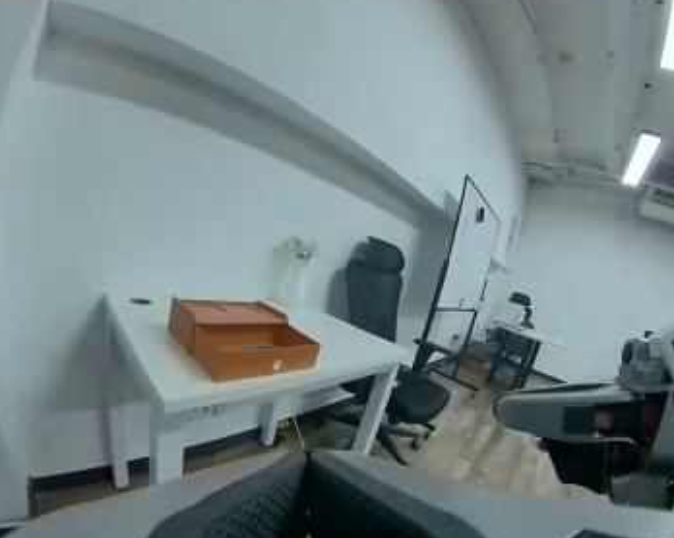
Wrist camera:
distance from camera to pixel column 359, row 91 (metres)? Around 1.282 m.
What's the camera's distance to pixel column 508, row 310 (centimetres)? Around 358.8 cm.
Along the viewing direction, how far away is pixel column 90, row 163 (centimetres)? Around 68.7 cm.
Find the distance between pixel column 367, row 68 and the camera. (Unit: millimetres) Around 1294 mm.
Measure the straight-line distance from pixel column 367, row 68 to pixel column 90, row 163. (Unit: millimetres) Around 1229 mm.
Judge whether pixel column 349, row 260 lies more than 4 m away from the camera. No.
